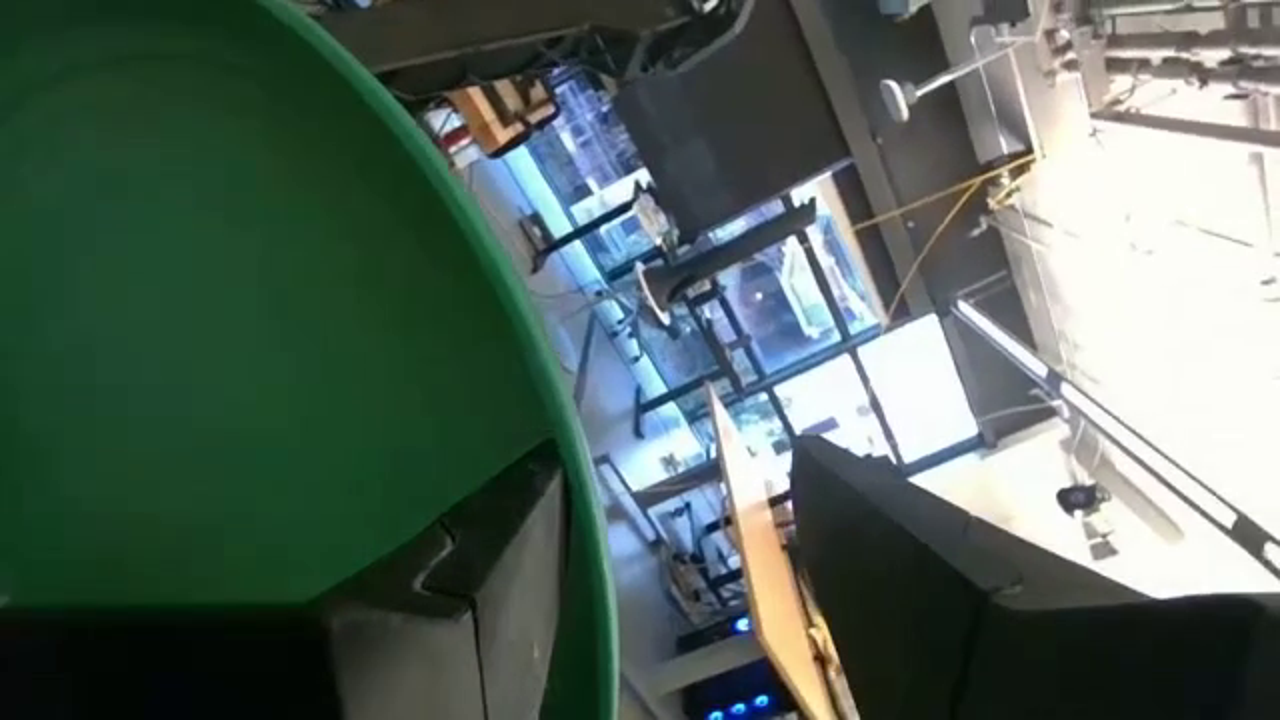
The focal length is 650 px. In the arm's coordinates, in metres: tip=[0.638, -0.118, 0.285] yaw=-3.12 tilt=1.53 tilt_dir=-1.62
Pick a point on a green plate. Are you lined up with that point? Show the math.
Green plate: at (277, 371)
Spot straight below the gripper: (590, 511)
Offset right in the picture ~ -0.040 m
Offset up in the picture ~ 0.037 m
Picture right, in the arm's axes = (cos(yaw), sin(yaw)) = (cos(-3.12), sin(-3.12)) = (-1.000, -0.022)
Picture up, in the arm's axes = (-sin(yaw), cos(yaw)) = (0.022, -1.000)
Move = offset right * picture right + offset up * picture up = -0.040 * (-1.000, -0.022) + 0.037 * (0.022, -1.000) = (0.041, -0.036) m
New position = tip + move = (0.638, -0.118) + (0.041, -0.036) = (0.679, -0.154) m
Distance to move = sqrt(0.041**2 + (-0.036)**2) = 0.055 m
Lined up (within 0.02 m)? 0.055 >= 0.02, so no
